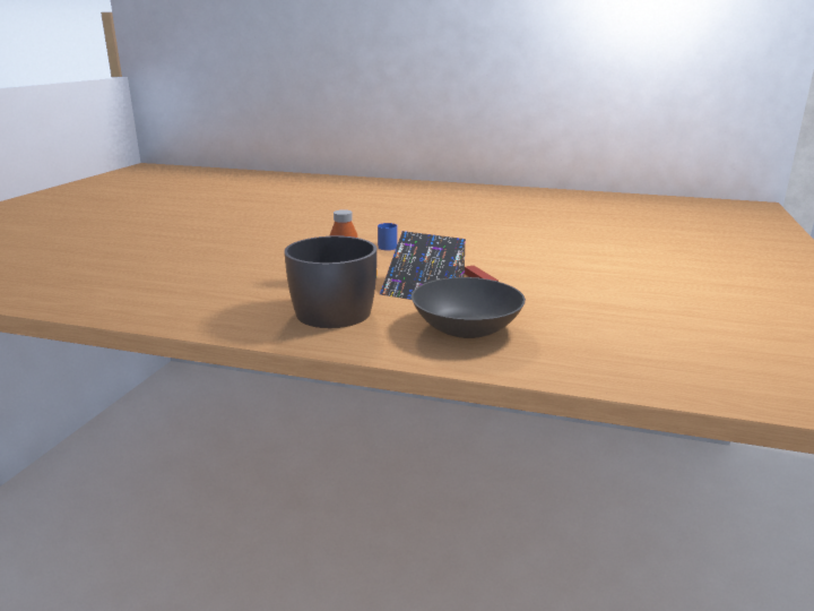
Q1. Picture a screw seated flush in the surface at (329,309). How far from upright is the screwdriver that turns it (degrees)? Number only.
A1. 81

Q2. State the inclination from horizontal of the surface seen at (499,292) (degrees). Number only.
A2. 61

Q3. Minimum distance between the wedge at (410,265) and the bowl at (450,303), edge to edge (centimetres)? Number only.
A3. 3.0

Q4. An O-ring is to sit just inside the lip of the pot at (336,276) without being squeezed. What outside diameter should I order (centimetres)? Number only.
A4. 12.5

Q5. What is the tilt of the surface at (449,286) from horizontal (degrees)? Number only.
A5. 62

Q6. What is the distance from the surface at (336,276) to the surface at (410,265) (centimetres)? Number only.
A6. 20.0

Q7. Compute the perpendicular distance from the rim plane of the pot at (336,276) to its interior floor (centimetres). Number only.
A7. 9.6

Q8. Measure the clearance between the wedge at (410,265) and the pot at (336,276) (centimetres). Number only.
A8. 4.3

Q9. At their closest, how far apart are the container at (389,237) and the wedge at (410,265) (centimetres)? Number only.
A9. 15.3

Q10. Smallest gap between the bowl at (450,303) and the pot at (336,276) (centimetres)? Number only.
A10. 5.9

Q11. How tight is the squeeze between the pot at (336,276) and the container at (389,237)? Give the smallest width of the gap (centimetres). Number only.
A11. 25.2

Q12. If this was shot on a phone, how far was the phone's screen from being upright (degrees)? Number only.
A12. 23

